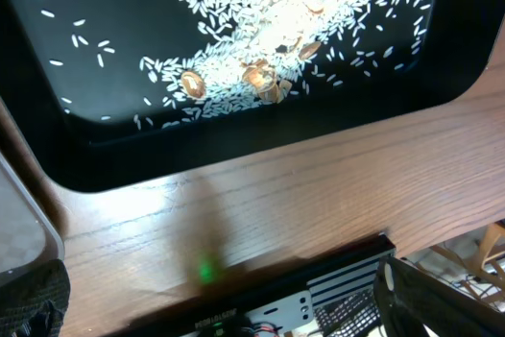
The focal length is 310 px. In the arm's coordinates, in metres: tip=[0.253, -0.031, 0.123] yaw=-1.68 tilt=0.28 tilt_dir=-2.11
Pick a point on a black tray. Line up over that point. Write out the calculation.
Black tray: pixel (97, 155)
Where the gripper would land: (164, 121)
Gap right in the picture ≈ -0.045 m
Gap up in the picture ≈ -0.017 m
Picture right, in the arm's axes = (cos(yaw), sin(yaw)) = (cos(-1.68), sin(-1.68)) = (-0.109, -0.994)
Picture up, in the arm's axes = (-sin(yaw), cos(yaw)) = (0.994, -0.109)
Move = gap right · picture right + gap up · picture up = -0.045 · (-0.109, -0.994) + (-0.017) · (0.994, -0.109) = (-0.012, 0.047) m
Goal = tip + move = (0.253, -0.031) + (-0.012, 0.047) = (0.241, 0.016) m
Length of the move = √((-0.012)² + 0.047²) = 0.049 m
Already lined up (within 0.02 m)? 0.049 ≥ 0.02, so no
